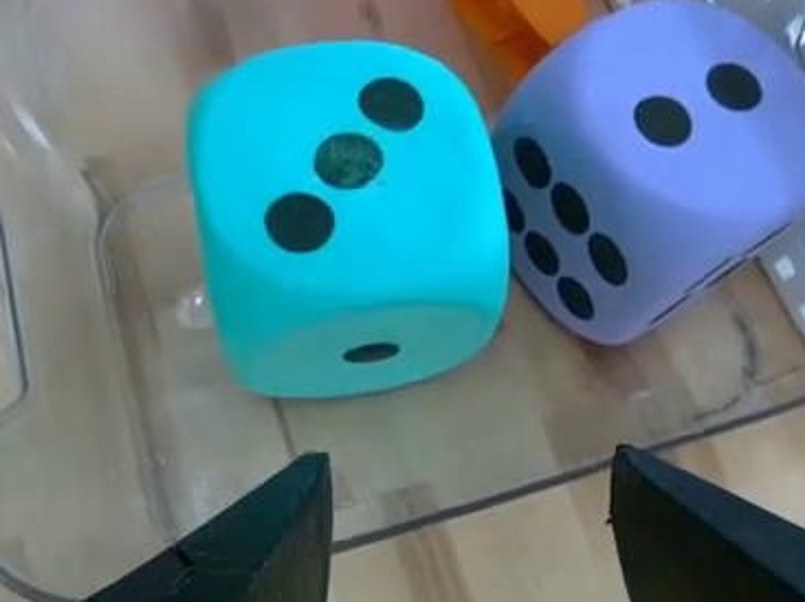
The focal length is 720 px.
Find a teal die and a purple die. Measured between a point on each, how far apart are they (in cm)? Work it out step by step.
Teal die: at (342, 161), depth ≈ 18.5 cm
Purple die: at (669, 150), depth ≈ 19.8 cm
Difference across the image ≈ 8.9 cm
Depth difference = 19.8 - 18.5 = 1.3 cm
Straight-line distance = sqrt(difference across the image^2 + depth difference^2) = sqrt(8.9^2 + 1.3^2) = 9.0 cm
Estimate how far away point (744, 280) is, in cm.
28.7
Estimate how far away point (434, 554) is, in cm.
23.8
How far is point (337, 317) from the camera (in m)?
0.18
